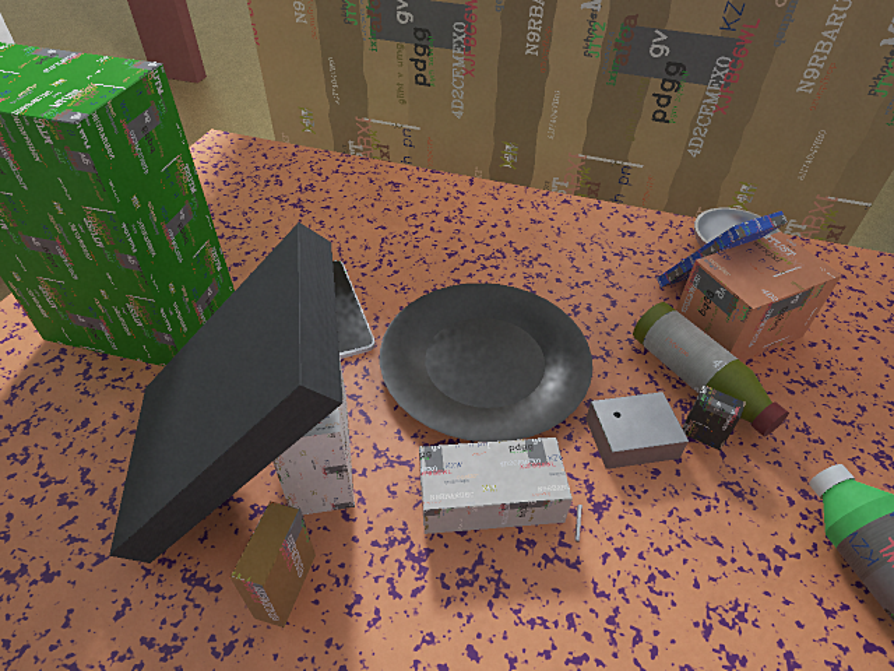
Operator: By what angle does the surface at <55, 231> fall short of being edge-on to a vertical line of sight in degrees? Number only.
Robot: 0
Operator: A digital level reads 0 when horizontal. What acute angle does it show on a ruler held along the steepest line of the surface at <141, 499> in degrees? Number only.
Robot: 45
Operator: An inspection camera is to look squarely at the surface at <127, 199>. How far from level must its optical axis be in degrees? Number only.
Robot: 0
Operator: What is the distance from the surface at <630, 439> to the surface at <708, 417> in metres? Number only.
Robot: 0.073
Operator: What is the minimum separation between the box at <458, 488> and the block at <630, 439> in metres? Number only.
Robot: 0.046
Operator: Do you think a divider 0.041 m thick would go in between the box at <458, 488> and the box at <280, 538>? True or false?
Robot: true
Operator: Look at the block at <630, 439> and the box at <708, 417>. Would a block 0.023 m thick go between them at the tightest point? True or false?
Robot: false
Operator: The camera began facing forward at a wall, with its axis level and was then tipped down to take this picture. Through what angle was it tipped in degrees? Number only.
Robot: 46
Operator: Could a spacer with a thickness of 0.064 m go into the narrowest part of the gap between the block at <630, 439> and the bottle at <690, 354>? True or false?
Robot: false
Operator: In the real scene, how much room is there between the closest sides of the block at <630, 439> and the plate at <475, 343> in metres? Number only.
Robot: 0.009
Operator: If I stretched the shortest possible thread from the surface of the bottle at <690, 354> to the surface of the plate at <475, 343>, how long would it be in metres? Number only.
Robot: 0.048
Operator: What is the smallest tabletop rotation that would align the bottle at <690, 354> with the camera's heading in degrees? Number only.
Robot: 33
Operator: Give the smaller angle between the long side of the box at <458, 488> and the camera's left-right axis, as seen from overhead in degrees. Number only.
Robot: 5
